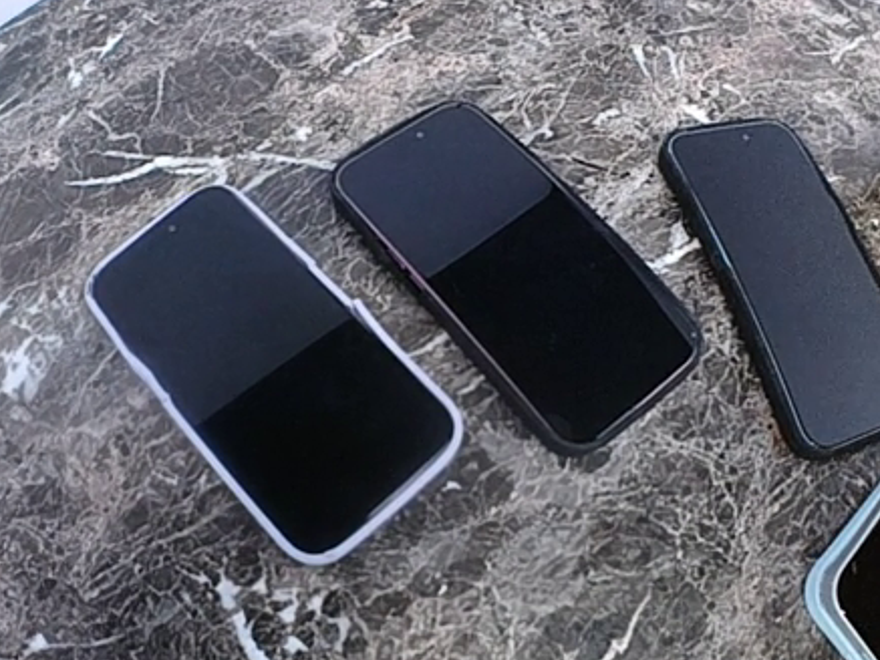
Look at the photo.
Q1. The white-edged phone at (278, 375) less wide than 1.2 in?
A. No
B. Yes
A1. A

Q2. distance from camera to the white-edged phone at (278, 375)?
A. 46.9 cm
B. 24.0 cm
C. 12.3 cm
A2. B

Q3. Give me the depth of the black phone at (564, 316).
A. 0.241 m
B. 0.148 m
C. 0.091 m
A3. A

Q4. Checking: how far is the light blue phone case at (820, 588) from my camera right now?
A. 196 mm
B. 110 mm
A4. A

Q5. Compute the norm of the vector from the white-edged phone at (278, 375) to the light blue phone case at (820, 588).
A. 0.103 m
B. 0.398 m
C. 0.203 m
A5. C

